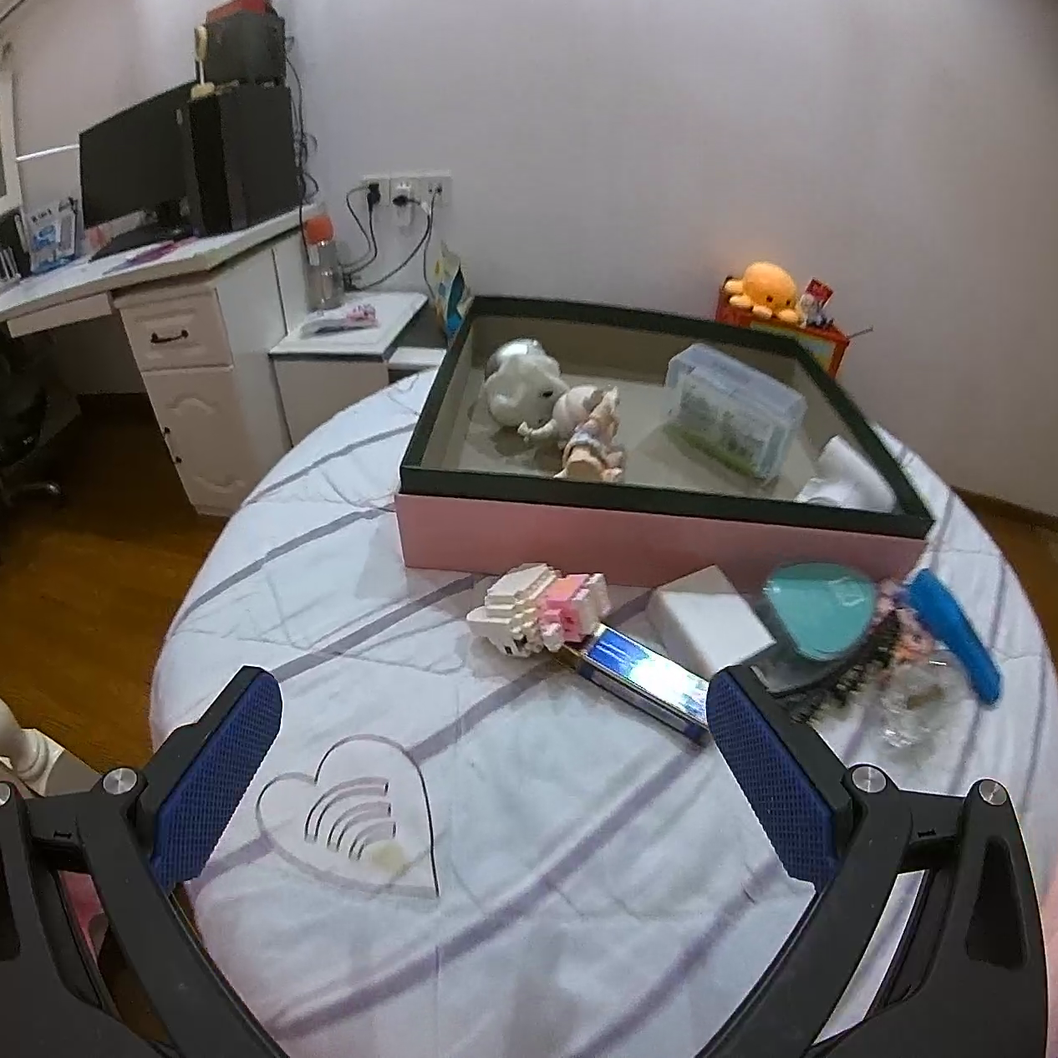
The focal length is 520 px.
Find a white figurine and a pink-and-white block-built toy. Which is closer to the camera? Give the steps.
White figurine: at (522, 392), depth ~ 30.6 cm
Pink-and-white block-built toy: at (536, 607), depth ~ 20.2 cm
Comparison: 20.2 < 30.6
Closer: pink-and-white block-built toy
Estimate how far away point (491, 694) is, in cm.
20.0
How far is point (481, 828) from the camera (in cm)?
15.8
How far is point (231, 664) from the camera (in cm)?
20.2
